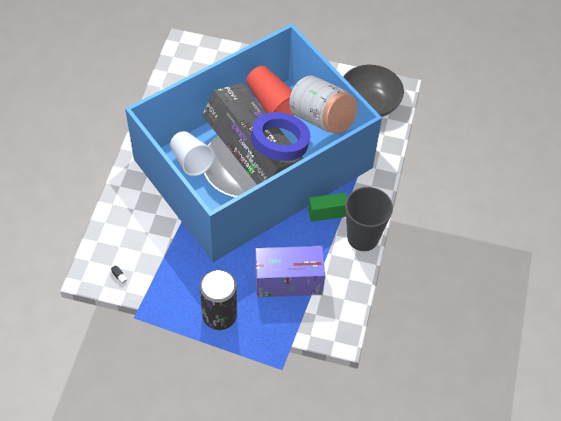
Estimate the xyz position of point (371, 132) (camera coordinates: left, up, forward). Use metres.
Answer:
(-0.178, 0.154, 1.914)

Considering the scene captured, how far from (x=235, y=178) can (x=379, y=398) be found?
0.904 metres

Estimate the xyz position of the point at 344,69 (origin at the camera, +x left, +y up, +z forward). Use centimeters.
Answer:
(-14.4, 31.5, 218.6)

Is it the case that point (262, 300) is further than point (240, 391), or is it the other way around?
point (240, 391)

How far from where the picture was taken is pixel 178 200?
189.7cm

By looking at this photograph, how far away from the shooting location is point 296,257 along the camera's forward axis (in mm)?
1832

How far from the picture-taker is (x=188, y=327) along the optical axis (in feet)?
6.011

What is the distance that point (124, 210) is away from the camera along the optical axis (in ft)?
6.462

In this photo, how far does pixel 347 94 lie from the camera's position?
1881 millimetres

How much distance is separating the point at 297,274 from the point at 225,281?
145 mm

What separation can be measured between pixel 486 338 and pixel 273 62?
3.609ft

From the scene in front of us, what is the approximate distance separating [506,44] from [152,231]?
1.812m

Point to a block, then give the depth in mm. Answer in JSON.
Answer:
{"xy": [327, 207], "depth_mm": 1932}

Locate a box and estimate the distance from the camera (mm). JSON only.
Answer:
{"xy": [289, 271], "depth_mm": 1815}

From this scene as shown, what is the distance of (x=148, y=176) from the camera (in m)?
2.003

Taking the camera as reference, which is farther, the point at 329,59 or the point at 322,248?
the point at 329,59

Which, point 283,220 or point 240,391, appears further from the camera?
point 240,391

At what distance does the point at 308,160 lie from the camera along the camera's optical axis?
6.034 ft

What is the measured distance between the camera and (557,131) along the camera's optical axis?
311.7 cm
